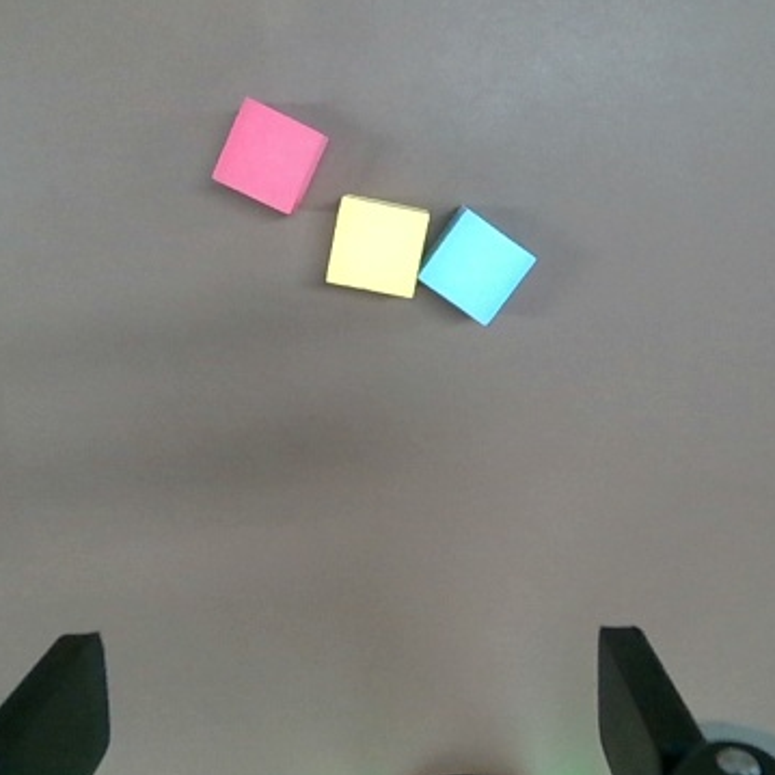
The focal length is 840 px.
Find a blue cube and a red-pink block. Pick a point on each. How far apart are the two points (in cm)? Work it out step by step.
Blue cube: pixel (478, 266), depth ≈ 58.3 cm
Red-pink block: pixel (270, 152), depth ≈ 56.6 cm
Offset across the image ≈ 16.1 cm
Depth offset = 58.3 - 56.6 = 1.7 cm
Straight-line distance = √(offset across the image² + depth offset²) = √(16.1² + 1.7²) = 16.2 cm
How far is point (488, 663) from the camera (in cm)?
70.9
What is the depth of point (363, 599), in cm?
69.7
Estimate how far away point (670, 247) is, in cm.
63.3
